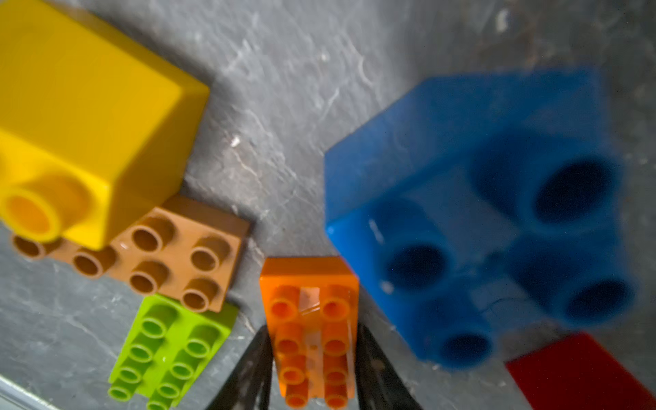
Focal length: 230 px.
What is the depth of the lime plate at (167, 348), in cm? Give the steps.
True size ≈ 3.1 cm
Edges: (129, 332), (206, 366)
Apparent size = √((206 - 129)² + (366 - 332)²) = 84 px
Distance from the camera = focal length × true size / apparent size = 230 × 3.1 / 84 = 8.5 cm
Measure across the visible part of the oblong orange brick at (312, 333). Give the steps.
True size ≈ 3.1 cm
Edges: (269, 334), (356, 332)
Apparent size = √((356 - 269)² + (334 - 332)²) = 87 px
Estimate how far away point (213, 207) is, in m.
0.073
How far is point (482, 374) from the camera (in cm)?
10.1
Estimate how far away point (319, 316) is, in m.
0.078
